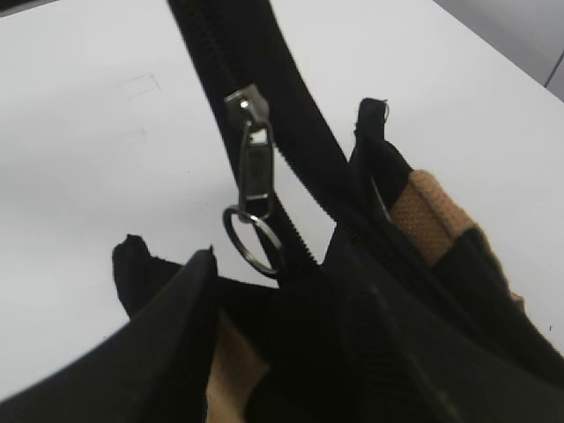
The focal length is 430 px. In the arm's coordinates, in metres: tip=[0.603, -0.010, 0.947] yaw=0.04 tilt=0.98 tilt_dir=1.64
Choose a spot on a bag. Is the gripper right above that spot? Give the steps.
Bag: at (406, 330)
Spot straight below the gripper: (291, 386)
Error right in the picture ≈ 0.024 m
Error up in the picture ≈ -0.022 m (measured in the arm's xy plane; from this camera angle, the point appears above the landing spot)
Picture right, in the arm's axes = (cos(yaw), sin(yaw)) = (cos(0.04), sin(0.04)) = (0.999, 0.040)
Picture up, in the arm's axes = (-sin(yaw), cos(yaw)) = (-0.040, 0.999)
Move = error right × picture right + error up × picture up = 0.024 × (0.999, 0.040) + (-0.022) × (-0.040, 0.999) = (0.025, -0.021) m
Goal = tip + move = (0.603, -0.010) + (0.025, -0.021) = (0.628, -0.031) m
Distance to move = √(0.025² + (-0.021)²) = 0.033 m
Lined up (within 0.02 m)? 0.033 ≥ 0.02, so no
